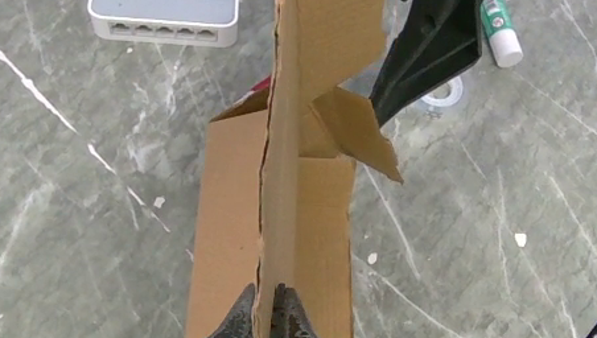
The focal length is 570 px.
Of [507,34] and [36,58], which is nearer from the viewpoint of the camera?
[36,58]

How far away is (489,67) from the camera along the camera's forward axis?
17.84 inches

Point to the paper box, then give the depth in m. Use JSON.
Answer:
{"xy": [321, 252], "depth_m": 0.358}

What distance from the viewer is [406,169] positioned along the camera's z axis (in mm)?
401

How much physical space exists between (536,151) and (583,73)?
0.300ft

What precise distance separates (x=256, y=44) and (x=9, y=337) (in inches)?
10.25

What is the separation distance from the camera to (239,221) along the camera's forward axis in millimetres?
260

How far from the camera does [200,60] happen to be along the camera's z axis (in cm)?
42.2

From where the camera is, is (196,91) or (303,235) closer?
(303,235)

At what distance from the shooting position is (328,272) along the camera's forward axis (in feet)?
1.156

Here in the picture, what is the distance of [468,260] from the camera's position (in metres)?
0.375

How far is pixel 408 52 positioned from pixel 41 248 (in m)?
0.242

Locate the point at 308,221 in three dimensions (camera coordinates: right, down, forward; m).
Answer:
(0.006, 0.034, 0.365)

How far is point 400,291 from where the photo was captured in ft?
1.178

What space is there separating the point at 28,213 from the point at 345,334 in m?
0.210

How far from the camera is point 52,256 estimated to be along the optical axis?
342 millimetres

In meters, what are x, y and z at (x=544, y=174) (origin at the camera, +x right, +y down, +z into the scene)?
(0.179, 0.005, 0.414)
